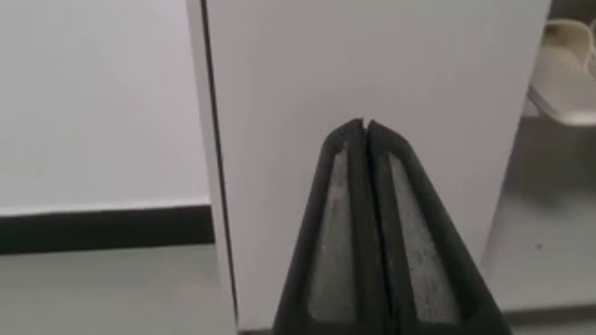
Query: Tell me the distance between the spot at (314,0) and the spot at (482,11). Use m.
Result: 0.106m
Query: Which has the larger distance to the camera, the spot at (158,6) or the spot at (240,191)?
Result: the spot at (158,6)
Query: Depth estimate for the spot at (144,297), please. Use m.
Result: 0.719m
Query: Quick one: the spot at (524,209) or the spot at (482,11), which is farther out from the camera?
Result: the spot at (524,209)
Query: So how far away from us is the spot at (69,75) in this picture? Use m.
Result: 0.632m
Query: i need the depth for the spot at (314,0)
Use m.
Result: 0.346m
